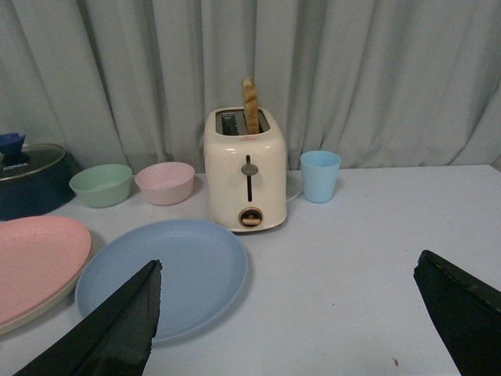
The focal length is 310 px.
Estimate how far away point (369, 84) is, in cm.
60.7
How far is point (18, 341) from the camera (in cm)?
36.8
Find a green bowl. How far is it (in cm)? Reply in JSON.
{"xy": [112, 191], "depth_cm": 60.4}
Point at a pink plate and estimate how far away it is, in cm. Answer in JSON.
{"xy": [45, 252], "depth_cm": 49.6}
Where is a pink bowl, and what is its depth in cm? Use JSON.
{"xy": [173, 178], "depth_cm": 67.7}
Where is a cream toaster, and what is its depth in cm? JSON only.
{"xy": [246, 164], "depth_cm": 45.6}
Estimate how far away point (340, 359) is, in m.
0.344
